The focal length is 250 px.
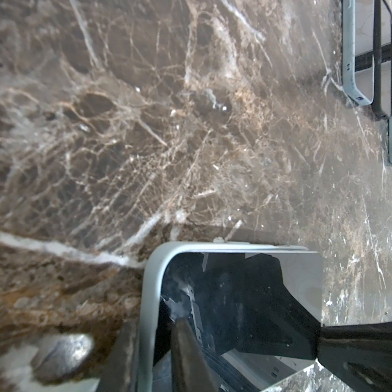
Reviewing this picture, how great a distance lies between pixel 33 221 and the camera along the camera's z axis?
7.0 centimetres

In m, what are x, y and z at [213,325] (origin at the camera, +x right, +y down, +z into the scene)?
(0.007, 0.055, 0.117)

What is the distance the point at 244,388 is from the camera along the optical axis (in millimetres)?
134

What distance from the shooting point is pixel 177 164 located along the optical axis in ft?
0.382

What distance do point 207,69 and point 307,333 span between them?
0.170 metres

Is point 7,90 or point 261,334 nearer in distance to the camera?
point 7,90

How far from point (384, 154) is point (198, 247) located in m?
0.437

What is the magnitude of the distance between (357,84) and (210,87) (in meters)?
0.235

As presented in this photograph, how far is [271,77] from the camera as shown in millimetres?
182

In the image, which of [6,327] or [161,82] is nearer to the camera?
[6,327]

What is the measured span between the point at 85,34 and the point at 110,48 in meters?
0.010

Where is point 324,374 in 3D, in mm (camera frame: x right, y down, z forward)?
(110, 148, 244)

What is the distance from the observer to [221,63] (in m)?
0.142

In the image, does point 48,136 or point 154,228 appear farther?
point 154,228

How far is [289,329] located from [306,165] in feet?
0.396

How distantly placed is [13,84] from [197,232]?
95mm

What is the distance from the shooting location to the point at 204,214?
0.130 m

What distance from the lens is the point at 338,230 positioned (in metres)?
0.276

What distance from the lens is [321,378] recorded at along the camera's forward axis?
0.240 meters

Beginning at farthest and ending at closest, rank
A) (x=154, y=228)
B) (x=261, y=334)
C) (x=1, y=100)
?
(x=261, y=334)
(x=154, y=228)
(x=1, y=100)

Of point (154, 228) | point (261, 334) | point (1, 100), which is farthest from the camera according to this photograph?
point (261, 334)

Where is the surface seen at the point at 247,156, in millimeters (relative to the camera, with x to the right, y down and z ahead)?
(30, -23, 160)

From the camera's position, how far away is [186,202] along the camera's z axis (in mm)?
120
